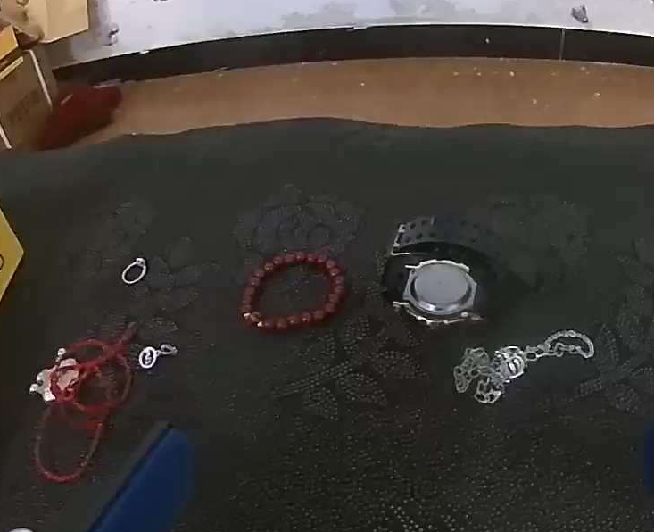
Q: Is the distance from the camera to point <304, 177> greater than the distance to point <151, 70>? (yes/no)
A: no
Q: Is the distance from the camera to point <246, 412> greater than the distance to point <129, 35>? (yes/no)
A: no
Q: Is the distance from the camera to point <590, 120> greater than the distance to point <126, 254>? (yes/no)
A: yes
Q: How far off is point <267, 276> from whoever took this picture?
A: about 35.8 cm
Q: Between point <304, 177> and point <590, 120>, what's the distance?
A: about 108.2 cm
